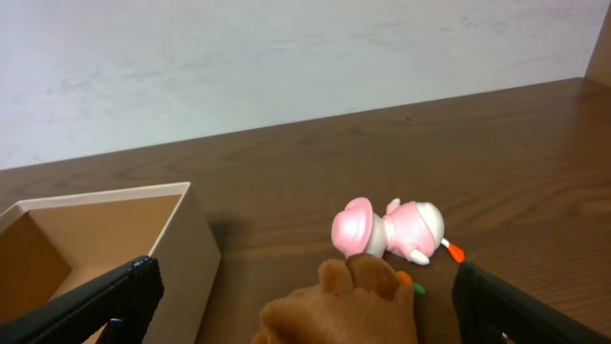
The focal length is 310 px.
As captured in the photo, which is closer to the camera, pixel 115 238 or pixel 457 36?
pixel 115 238

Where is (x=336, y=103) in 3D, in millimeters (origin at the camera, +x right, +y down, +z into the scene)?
(66, -132, 609)

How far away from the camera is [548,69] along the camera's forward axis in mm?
593

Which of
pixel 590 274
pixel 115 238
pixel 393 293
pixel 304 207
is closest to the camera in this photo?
pixel 393 293

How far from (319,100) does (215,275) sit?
1.291 ft

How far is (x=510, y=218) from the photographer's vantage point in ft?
1.079

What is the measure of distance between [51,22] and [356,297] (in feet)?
2.067

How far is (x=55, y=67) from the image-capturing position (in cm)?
54.0

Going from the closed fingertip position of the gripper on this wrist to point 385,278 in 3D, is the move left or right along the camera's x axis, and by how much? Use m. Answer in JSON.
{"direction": "right", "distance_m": 0.058}

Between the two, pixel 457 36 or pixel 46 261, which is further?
pixel 457 36

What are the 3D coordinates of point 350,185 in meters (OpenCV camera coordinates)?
(0.066, 0.021, 0.423)

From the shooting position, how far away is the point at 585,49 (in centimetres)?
57.6

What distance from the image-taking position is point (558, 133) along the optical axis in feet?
1.481

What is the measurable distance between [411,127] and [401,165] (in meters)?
0.125

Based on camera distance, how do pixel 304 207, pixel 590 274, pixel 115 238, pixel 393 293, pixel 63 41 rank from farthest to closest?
pixel 63 41 > pixel 304 207 > pixel 115 238 > pixel 590 274 > pixel 393 293

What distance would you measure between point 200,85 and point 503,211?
51.4 centimetres

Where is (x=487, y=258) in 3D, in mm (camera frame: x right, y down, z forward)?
(176, 83, 292)

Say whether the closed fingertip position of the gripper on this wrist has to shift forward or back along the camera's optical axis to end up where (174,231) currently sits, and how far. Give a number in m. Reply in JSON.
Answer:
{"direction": "forward", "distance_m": 0.158}

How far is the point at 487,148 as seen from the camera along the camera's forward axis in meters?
0.447

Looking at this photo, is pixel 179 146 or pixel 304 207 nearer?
pixel 304 207

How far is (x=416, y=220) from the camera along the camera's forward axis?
0.948ft

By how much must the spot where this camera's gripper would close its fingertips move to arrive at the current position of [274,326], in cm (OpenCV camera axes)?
(-1.6, 5.5, 8.4)

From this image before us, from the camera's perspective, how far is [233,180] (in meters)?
0.482

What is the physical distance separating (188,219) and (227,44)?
1.216ft

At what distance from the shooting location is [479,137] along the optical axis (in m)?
0.476

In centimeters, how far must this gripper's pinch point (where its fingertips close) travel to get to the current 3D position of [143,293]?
4.6

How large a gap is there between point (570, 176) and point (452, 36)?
31.3 cm
